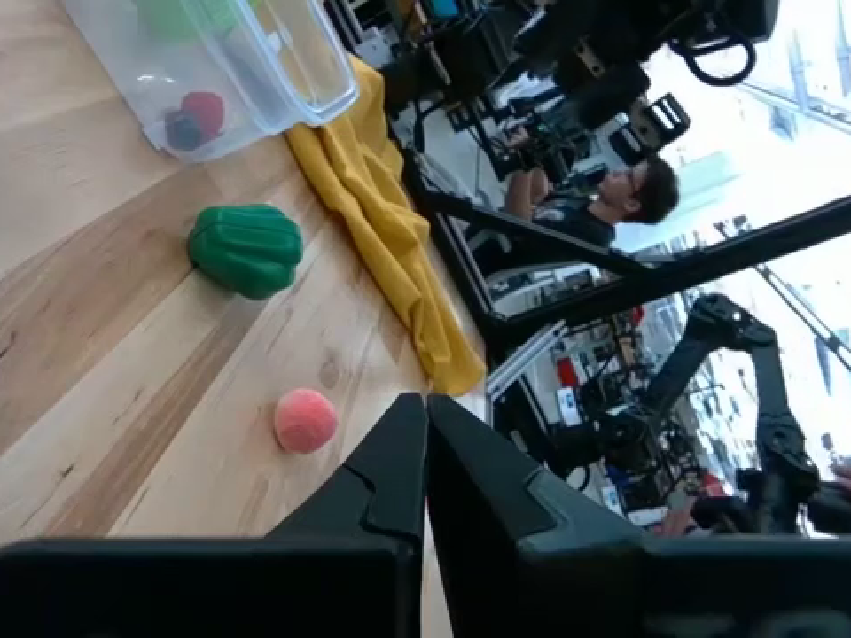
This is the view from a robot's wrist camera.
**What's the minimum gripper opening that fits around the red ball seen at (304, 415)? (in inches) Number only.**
1.2

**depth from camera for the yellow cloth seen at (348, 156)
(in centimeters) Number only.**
50.4

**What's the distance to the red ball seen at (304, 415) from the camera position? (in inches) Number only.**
11.8

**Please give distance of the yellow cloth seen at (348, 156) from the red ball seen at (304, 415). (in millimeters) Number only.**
282

